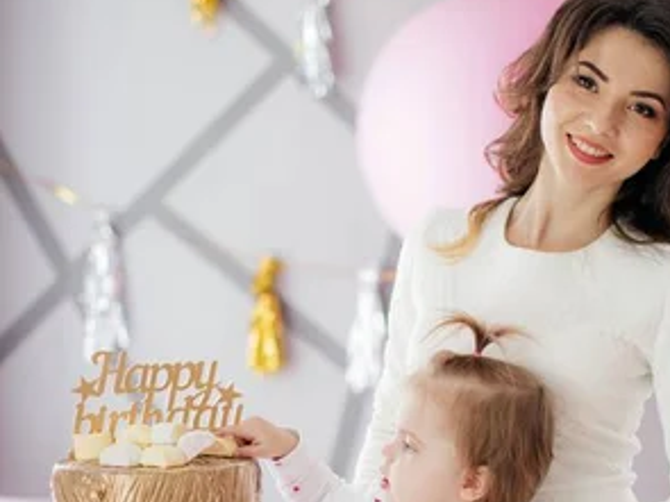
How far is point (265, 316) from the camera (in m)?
3.568
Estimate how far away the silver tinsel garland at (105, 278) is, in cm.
359.2
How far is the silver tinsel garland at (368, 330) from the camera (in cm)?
354.7
